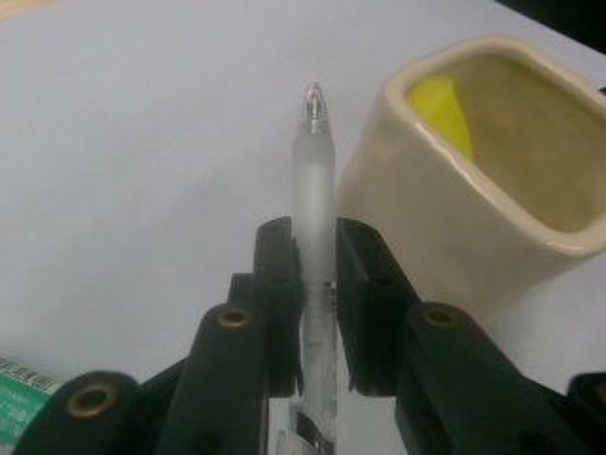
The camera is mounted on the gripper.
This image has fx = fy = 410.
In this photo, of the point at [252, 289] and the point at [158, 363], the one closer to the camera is the point at [252, 289].
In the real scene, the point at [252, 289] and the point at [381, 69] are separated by 0.30 metres, point to point.
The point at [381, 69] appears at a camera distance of 0.33 metres.
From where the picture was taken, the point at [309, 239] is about 0.09 metres away.
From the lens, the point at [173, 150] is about 0.24 metres away.
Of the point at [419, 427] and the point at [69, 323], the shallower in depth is the point at [419, 427].
